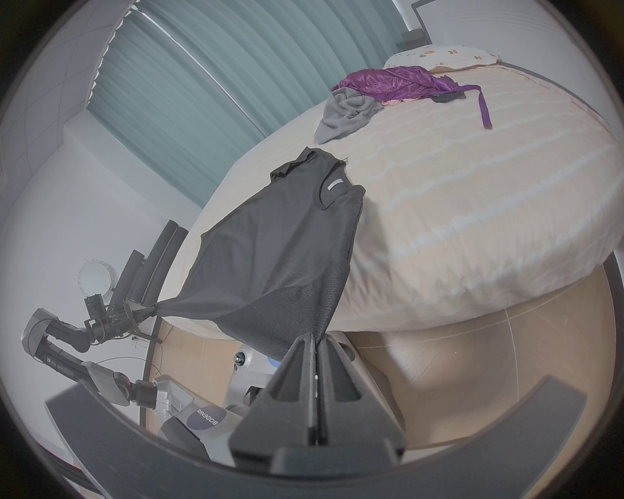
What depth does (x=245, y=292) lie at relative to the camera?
11.42 inches

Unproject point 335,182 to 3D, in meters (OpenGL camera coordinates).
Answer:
(0.046, 0.131, -0.311)

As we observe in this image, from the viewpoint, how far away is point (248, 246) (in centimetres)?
37.4

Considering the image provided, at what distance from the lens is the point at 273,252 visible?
0.304 m

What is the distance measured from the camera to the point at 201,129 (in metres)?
1.420

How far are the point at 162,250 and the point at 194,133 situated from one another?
1.518m

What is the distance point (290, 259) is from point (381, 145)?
30.4cm

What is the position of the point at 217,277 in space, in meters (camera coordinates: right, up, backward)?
(-0.237, -0.069, -0.387)

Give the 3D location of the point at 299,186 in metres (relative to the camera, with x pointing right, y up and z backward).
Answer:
(-0.029, 0.147, -0.380)

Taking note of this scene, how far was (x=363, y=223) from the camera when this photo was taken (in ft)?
0.785

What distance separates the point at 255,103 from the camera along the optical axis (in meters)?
1.243

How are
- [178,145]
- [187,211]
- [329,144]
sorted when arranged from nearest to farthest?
[329,144] < [178,145] < [187,211]

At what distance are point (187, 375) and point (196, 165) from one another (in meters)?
2.328

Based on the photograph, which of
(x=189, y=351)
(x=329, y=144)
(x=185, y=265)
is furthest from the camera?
(x=189, y=351)

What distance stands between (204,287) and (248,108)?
5.767ft

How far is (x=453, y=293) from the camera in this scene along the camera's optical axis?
155 millimetres

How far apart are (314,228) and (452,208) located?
0.662 feet

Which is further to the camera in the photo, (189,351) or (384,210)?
(189,351)

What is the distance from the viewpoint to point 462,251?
0.143m

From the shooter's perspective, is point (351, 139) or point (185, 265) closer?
point (351, 139)

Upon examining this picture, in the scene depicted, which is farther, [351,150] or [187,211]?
[187,211]

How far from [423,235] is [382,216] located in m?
0.065

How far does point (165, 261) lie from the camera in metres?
1.765
